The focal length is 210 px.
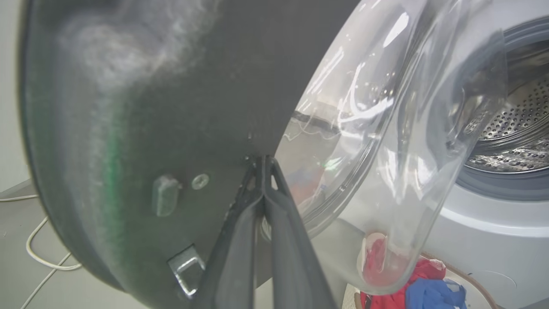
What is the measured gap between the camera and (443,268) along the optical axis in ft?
1.517

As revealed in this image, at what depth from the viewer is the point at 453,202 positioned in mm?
467

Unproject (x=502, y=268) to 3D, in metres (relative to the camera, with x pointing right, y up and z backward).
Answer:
(0.547, -0.287, -0.462)

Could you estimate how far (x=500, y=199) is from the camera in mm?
416

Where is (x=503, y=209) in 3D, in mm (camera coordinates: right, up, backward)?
(490, -129, -420)

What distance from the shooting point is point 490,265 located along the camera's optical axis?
1.549 feet

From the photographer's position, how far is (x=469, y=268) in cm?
50.7

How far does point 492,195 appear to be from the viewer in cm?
42.1

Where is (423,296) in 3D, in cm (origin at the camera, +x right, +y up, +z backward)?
(31.1, -30.5, -41.5)

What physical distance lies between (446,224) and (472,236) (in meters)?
0.057

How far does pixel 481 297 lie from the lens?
434 mm

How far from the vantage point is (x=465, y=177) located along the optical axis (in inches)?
17.08

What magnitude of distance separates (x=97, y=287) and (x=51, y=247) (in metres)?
0.195

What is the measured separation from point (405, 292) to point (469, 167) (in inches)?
11.84

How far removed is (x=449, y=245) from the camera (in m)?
0.503
